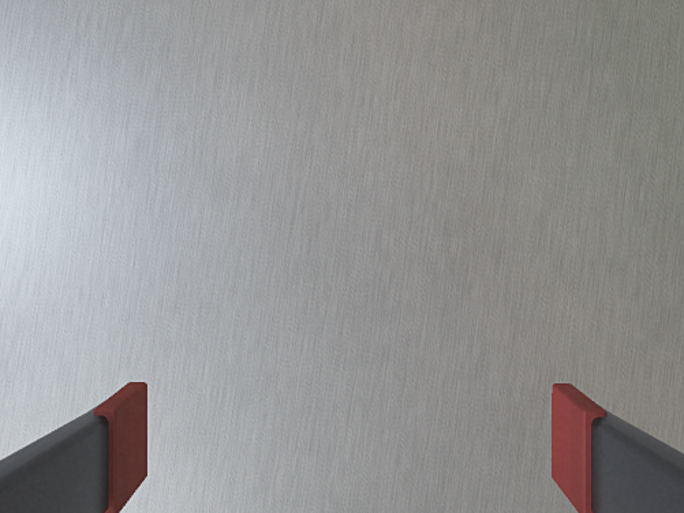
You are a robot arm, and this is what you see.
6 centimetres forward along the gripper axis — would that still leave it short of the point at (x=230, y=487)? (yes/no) Yes.
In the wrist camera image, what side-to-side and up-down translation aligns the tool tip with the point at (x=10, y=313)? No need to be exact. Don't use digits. Left: seventeen centimetres, up: one centimetre.
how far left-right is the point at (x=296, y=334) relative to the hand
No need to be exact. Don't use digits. Left: three centimetres.
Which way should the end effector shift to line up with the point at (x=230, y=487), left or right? Left.
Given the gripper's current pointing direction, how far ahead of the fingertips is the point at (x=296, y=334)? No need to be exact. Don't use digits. Thirteen centimetres.
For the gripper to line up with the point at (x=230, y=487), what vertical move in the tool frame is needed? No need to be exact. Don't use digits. Down: eight centimetres.
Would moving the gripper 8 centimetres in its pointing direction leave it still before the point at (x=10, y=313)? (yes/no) Yes.
